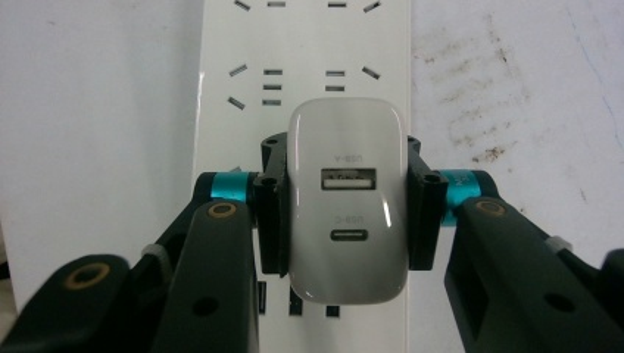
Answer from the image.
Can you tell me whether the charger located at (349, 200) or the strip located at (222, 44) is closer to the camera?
charger

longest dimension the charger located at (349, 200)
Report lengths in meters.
0.060

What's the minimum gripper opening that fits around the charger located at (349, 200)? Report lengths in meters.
0.034

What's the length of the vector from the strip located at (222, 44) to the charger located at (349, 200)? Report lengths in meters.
0.086

